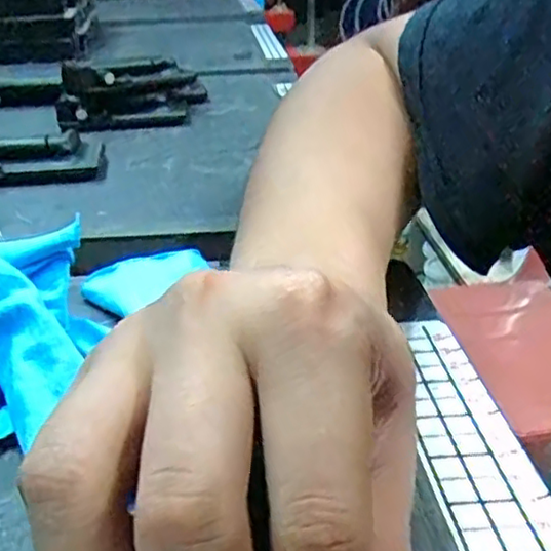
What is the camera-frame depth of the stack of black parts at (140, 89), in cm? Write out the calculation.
Edges: (55, 102), (208, 96)
True size across the line of sight ≈ 13.2 cm
Apparent size = sqrt((208 - 55)^2 + (102 - 96)^2) = 153 px
Focal length ≈ 700 px
Distance from the camera = focal length * true size / apparent size = 700 * 13.2 / 153 = 60.4 cm
